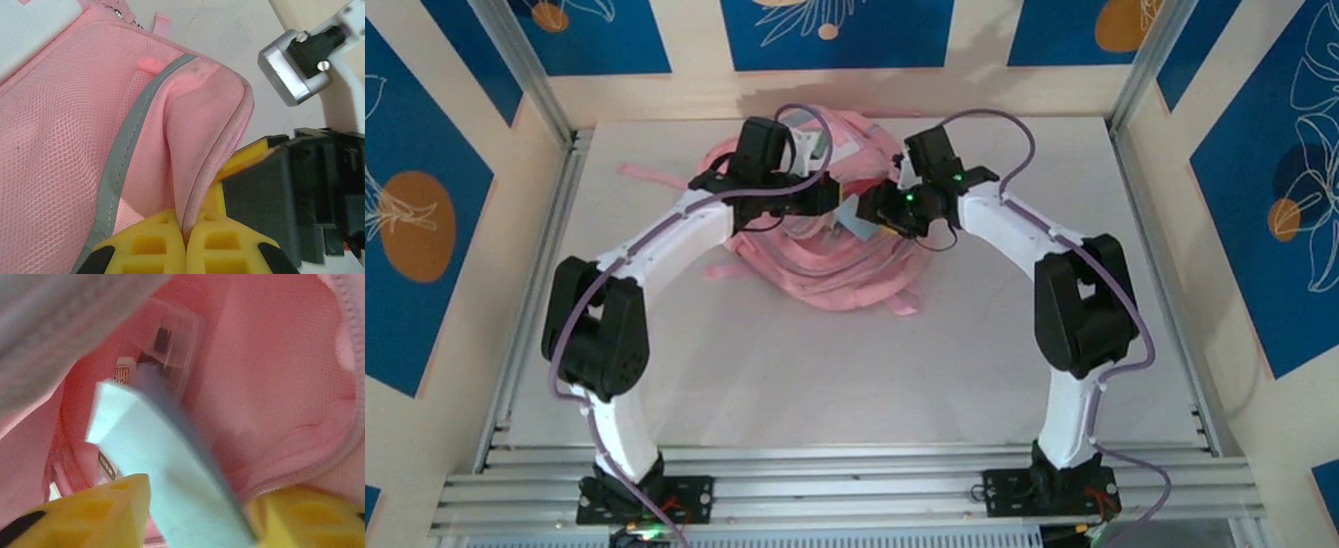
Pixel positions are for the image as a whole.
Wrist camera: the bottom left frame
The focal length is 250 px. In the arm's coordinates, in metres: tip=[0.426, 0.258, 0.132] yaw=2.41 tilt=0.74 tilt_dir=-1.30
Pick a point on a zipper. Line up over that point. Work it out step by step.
Zipper: pixel (358, 354)
Spot straight below the gripper: (200, 486)
Offset right in the image ≈ 0.047 m
Offset up in the image ≈ 0.049 m
Image right, in the arm's axes = (cos(yaw), sin(yaw)) = (cos(2.41), sin(2.41)) = (-0.744, 0.668)
Image up, in the arm's axes = (-sin(yaw), cos(yaw)) = (-0.668, -0.744)
Move = offset right * image right + offset up * image up = 0.047 * (-0.744, 0.668) + 0.049 * (-0.668, -0.744) = (-0.068, -0.005) m
Goal = tip + move = (0.426, 0.258) + (-0.068, -0.005) = (0.358, 0.253) m
Length of the move = sqrt((-0.068)^2 + (-0.005)^2) = 0.068 m
Lined up already (within 0.02 m)? 0.068 >= 0.02, so no
